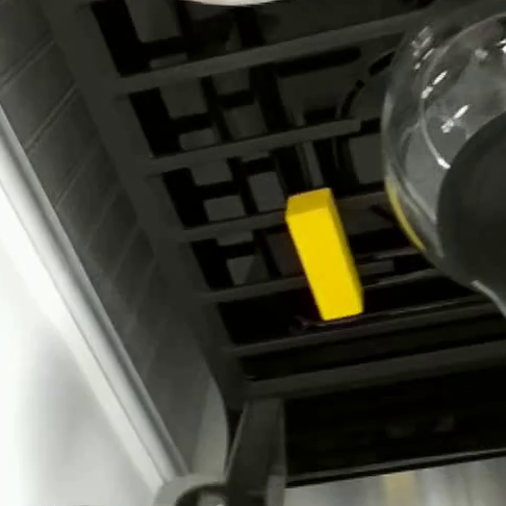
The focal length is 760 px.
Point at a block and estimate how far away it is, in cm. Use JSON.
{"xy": [324, 254], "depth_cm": 46.8}
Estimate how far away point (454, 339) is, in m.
0.56
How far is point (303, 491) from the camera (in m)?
0.53
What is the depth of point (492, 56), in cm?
31.5
